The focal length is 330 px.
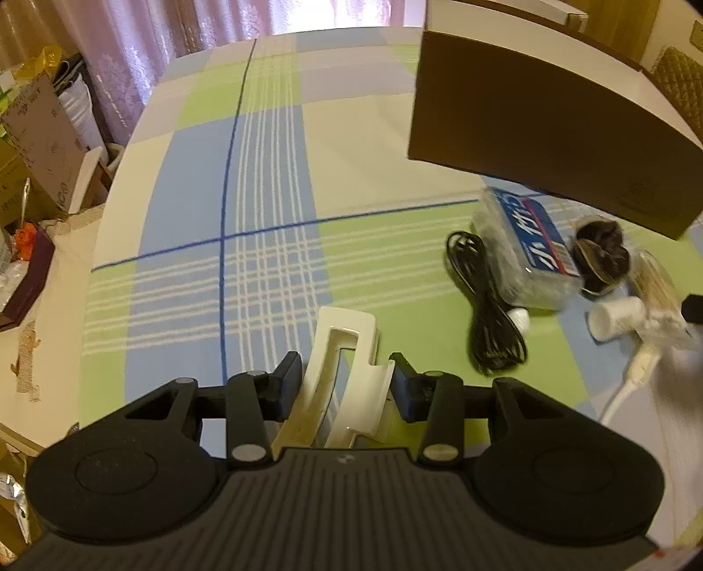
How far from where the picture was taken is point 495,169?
10.17 inches

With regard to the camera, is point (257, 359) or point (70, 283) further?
point (70, 283)

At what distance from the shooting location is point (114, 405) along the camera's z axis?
0.169 metres

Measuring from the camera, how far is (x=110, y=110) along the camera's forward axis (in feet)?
3.475

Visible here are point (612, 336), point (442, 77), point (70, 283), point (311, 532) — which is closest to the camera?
point (311, 532)

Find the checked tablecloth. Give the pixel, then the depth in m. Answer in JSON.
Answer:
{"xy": [272, 211], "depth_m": 0.248}

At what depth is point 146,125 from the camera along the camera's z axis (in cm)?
33.0

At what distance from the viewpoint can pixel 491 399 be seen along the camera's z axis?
8.6 centimetres

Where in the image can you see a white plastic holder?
(340, 373)

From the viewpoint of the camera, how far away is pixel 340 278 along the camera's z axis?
0.217 m

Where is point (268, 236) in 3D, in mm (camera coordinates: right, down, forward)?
(-57, -33, 235)

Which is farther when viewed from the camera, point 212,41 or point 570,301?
point 212,41

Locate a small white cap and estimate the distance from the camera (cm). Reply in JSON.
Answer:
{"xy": [520, 316], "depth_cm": 18.3}

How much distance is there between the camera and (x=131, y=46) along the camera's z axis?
852 millimetres

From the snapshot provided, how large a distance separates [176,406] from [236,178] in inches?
9.34

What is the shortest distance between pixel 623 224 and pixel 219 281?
0.376m

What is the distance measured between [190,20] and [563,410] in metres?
1.479

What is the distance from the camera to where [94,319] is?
20.1 centimetres

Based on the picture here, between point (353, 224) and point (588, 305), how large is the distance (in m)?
0.193

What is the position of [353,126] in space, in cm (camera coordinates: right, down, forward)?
(0.7, -15.3, 30.2)
